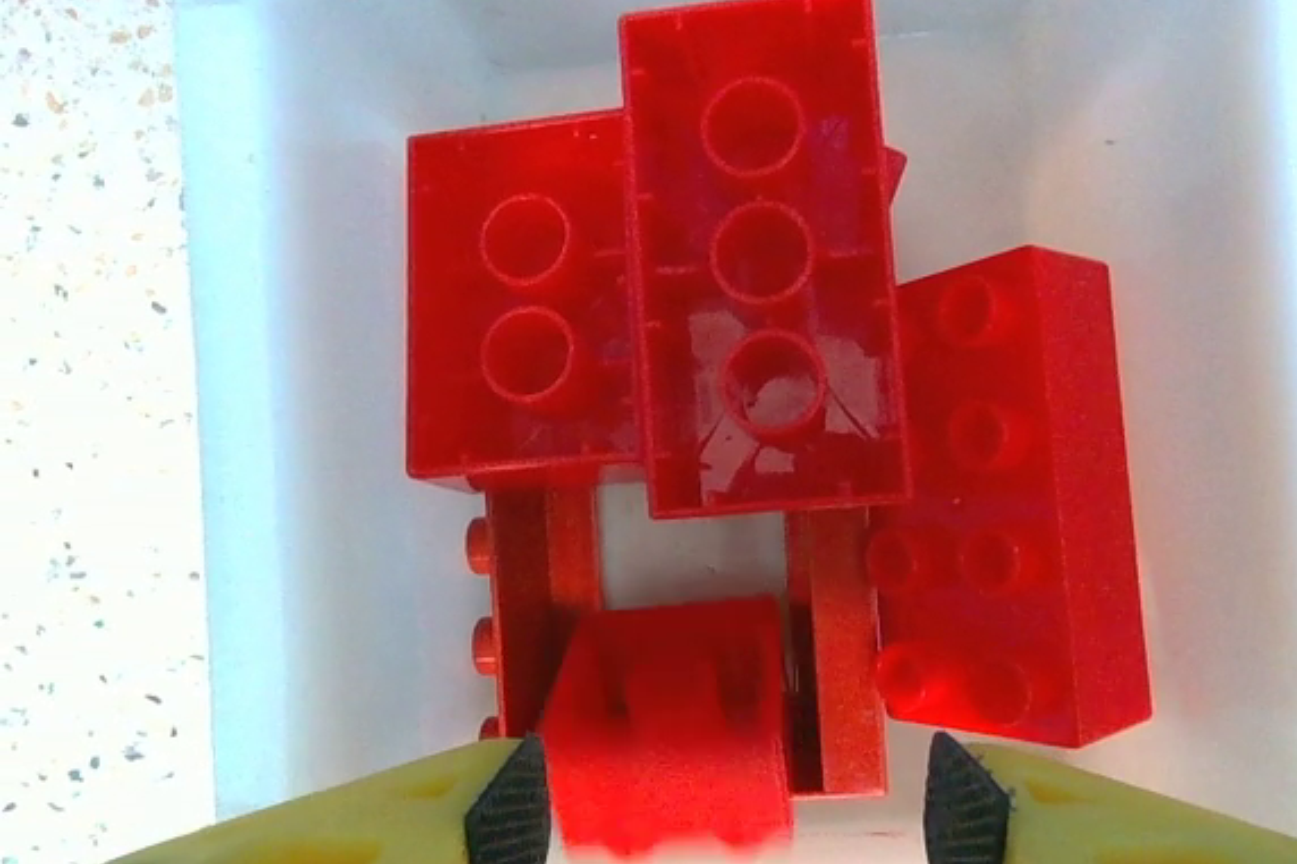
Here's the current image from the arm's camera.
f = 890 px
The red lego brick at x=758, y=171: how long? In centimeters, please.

6.3 centimeters end to end.

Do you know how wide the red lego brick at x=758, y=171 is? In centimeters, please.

Close to 3.1 centimeters.

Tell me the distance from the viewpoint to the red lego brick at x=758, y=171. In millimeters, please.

The depth is 104 millimeters.

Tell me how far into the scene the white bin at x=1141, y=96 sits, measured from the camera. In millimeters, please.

Somewhere near 112 millimeters.

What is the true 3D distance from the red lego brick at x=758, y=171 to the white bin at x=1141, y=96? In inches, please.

The distance is about 2.0 inches.

